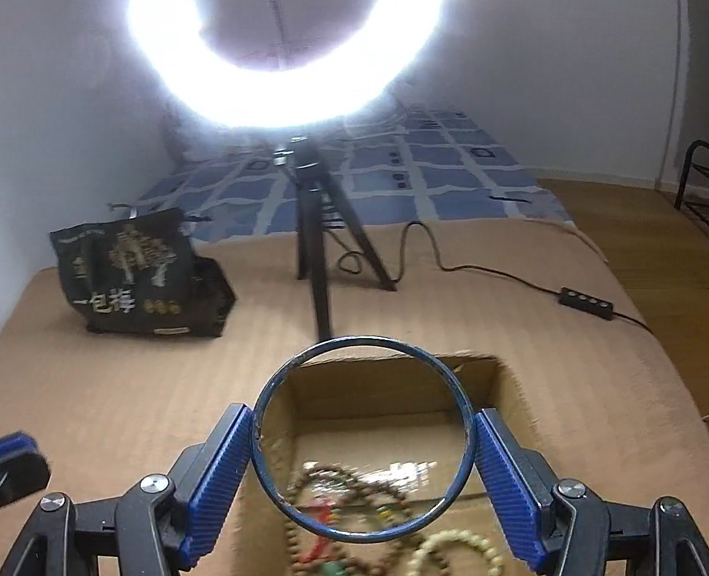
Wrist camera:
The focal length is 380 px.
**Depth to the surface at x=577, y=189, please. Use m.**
1.501

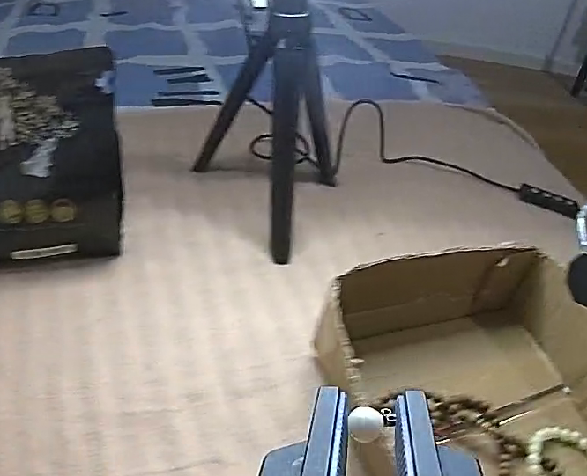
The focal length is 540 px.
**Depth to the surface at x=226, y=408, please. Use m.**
0.296

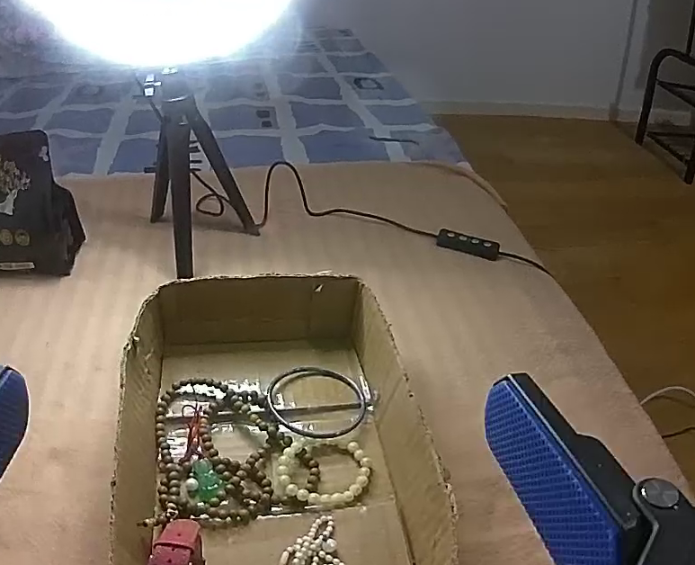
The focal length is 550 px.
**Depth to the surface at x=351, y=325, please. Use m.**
0.451

